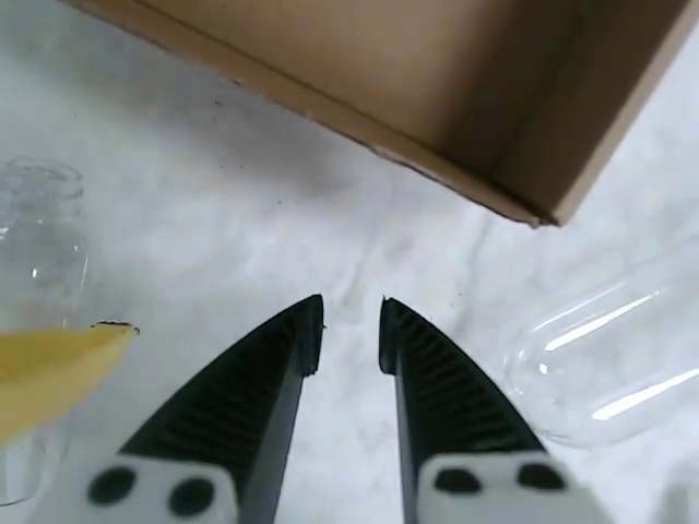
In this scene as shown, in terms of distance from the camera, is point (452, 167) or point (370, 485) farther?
point (370, 485)

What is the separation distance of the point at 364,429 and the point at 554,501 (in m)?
0.119

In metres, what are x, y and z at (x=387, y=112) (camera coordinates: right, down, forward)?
(0.008, -0.045, 0.147)

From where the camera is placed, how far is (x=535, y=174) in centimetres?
11.6

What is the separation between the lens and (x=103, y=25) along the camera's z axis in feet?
0.484

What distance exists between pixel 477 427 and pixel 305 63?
0.111m

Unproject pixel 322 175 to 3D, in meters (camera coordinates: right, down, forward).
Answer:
(-0.012, -0.028, 0.157)

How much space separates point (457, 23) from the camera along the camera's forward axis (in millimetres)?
141

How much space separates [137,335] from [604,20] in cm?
17.3

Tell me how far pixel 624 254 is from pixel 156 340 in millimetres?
162

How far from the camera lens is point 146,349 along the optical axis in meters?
0.179

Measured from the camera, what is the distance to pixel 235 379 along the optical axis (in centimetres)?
10.2

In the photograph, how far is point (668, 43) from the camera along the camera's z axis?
88 millimetres

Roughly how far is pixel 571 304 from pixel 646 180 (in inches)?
1.76

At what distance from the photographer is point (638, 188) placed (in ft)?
0.504

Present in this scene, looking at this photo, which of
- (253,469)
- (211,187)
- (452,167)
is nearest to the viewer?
(253,469)

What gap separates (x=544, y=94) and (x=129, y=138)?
126 mm

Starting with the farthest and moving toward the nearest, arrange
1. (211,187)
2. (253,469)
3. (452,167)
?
1. (211,187)
2. (452,167)
3. (253,469)

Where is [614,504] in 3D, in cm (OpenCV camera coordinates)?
(9.7, 9.2, 18.8)

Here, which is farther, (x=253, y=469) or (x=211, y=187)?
(x=211, y=187)

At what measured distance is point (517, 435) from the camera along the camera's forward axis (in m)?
0.087

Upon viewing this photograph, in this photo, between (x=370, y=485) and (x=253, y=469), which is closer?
(x=253, y=469)

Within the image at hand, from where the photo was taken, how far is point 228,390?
0.098 m
